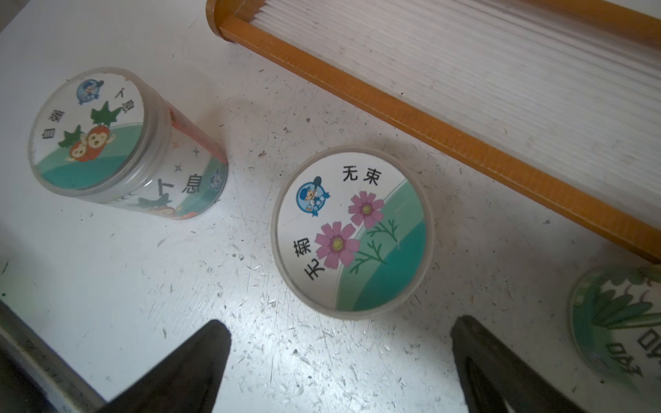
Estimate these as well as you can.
TCP to the carrot-lid container at (96, 139) along tool axis: 7.9 cm
the flower-lid container at (352, 229) camera range: 11.7 cm
the carrot-lid container at (96, 139) left/right of gripper: left
the flower-lid container at (352, 229) sideways distance from gripper: 0.8 cm to the right
